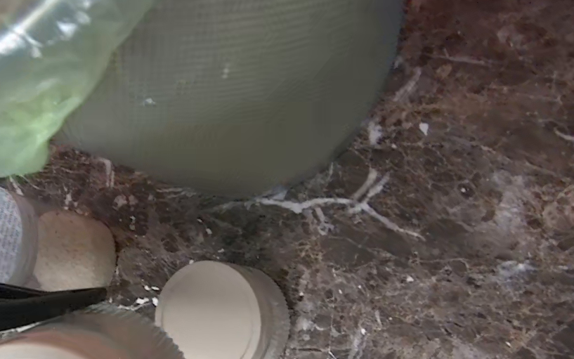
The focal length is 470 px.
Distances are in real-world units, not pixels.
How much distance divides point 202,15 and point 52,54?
2.76 inches

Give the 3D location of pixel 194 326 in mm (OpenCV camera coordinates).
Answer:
(-60, 92, 309)

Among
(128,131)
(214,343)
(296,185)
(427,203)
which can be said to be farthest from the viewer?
(296,185)

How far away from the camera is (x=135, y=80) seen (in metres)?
0.190

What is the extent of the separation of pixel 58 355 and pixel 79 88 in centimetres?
8.4

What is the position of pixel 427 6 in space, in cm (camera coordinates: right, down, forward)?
(8.7, -10.4, 39.6)

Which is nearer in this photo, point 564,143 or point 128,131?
point 128,131

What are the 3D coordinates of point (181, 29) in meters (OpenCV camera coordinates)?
(-0.039, -0.050, 0.180)

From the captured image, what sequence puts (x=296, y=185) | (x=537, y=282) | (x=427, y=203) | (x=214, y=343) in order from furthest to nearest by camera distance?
(x=296, y=185), (x=427, y=203), (x=537, y=282), (x=214, y=343)

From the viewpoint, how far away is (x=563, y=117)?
357 millimetres

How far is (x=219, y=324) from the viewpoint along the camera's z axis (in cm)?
30.5

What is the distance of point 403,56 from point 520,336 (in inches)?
7.48

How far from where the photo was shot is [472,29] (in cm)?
38.4

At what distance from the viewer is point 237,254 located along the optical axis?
392 mm

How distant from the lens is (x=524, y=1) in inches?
14.92

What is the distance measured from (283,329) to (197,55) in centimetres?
21.3

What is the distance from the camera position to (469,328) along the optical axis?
1.117 ft

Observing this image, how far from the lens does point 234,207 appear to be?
0.403m

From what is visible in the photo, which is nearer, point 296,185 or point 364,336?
point 364,336

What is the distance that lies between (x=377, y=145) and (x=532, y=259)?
0.116 metres

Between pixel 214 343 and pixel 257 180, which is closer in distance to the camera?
pixel 214 343

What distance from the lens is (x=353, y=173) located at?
383 millimetres

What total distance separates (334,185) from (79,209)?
246 mm
